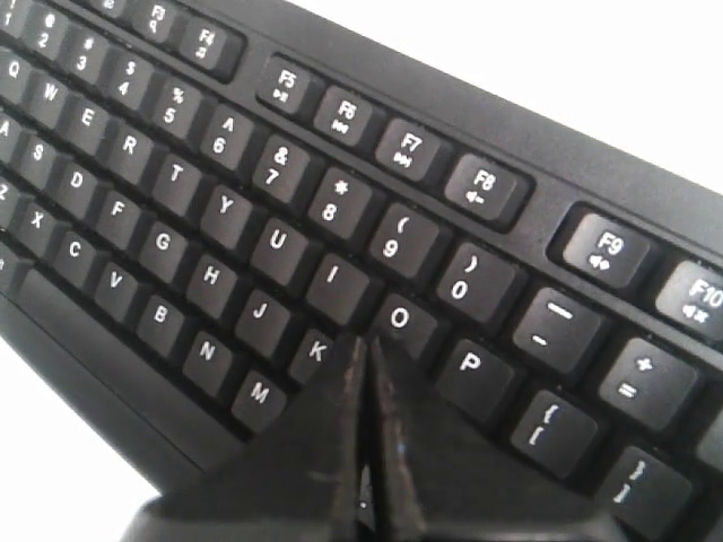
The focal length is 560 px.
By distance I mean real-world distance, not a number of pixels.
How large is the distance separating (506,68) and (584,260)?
2.30 inches

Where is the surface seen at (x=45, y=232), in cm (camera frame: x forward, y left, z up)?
(18.1, 10.1, 0.5)

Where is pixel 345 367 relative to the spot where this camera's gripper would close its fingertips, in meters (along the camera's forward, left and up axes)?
(-0.022, 0.004, 0.013)

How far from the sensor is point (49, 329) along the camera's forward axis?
18.3 centimetres

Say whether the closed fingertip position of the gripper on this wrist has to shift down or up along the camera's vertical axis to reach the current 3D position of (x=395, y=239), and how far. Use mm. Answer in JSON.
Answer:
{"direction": "up", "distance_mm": 36}

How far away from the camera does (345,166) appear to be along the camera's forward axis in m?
0.142

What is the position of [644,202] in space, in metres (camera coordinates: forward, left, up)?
(0.115, -0.058, 0.009)

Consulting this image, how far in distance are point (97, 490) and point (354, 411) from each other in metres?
0.157

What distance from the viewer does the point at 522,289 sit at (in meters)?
0.123

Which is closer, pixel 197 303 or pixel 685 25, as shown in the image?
pixel 685 25

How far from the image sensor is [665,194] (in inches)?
4.48

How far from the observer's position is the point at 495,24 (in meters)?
0.147

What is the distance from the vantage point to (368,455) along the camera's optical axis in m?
0.107

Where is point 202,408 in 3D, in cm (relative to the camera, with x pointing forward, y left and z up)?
(15.7, 4.4, -4.5)

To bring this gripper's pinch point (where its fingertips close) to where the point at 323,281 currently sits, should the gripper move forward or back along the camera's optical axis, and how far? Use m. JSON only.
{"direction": "forward", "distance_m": 0.021}

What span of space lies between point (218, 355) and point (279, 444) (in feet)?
0.283

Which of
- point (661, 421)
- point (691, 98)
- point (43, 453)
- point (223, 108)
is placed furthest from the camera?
point (43, 453)

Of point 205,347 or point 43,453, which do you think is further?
point 43,453

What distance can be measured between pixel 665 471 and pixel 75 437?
0.188m

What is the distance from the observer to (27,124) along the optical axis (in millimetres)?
187

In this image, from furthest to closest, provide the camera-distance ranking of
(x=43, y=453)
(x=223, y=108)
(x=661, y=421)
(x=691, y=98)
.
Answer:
(x=43, y=453)
(x=223, y=108)
(x=691, y=98)
(x=661, y=421)

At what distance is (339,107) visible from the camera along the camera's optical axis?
0.456ft

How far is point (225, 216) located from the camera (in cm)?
15.3

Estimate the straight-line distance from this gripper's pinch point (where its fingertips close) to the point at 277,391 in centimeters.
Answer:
3.6

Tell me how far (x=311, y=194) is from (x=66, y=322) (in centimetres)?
9.6

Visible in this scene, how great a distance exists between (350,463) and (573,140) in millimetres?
87
